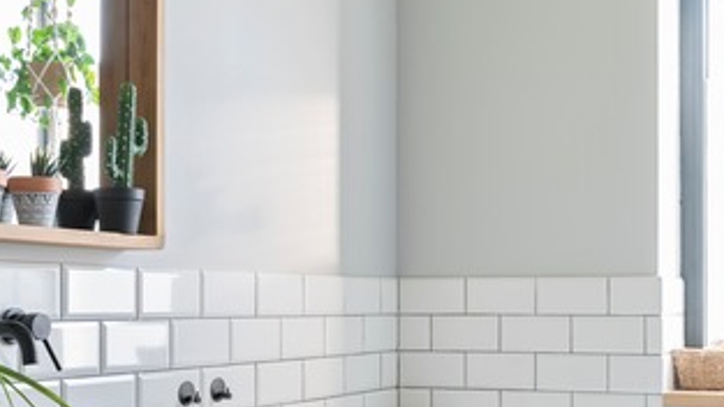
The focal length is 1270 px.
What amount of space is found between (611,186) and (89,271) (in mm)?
1601

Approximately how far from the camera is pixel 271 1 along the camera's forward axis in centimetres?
325

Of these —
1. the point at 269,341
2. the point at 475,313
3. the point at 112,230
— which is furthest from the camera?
the point at 475,313

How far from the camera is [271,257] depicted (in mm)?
3182

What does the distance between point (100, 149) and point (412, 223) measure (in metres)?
1.42

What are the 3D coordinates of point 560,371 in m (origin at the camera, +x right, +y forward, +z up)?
(0.57, 3.62, -0.48)

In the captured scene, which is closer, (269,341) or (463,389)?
(269,341)

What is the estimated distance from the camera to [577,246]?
11.9ft

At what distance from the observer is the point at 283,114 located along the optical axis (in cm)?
327

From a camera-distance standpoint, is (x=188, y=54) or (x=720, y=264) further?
(x=720, y=264)

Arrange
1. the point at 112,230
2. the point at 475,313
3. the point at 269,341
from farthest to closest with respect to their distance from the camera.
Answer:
1. the point at 475,313
2. the point at 269,341
3. the point at 112,230

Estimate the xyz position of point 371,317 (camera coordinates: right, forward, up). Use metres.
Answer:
(0.03, 3.69, -0.33)

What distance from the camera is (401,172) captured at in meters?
3.89

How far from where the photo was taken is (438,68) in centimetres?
386

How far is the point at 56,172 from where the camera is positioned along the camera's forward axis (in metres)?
2.49

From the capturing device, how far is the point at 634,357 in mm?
3521

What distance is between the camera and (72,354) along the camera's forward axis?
253 cm

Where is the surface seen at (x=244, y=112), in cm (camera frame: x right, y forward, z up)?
(-27, 310, 22)

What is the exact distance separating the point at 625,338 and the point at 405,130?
36.6 inches

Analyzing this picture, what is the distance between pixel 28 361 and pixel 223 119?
95cm

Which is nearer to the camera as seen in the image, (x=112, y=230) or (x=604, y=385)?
(x=112, y=230)

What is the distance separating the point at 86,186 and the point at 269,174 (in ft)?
2.26

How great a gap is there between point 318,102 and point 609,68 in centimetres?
85
